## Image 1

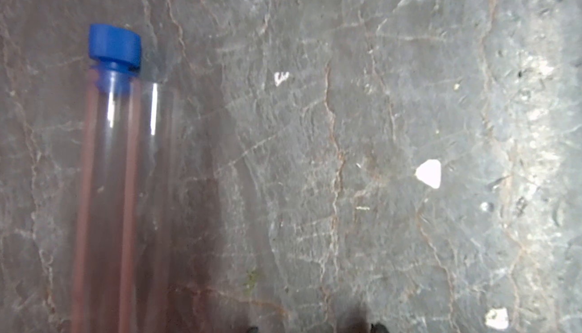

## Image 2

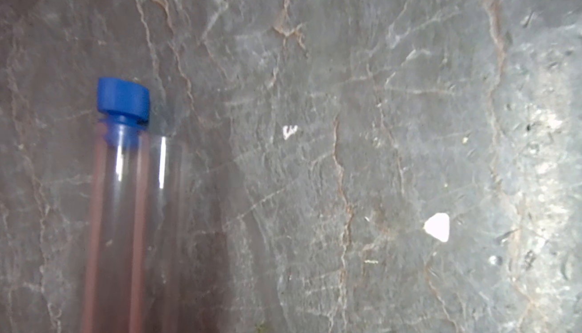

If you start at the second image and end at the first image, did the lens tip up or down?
Down

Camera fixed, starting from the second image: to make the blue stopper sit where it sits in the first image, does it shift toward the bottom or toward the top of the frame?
Toward the top

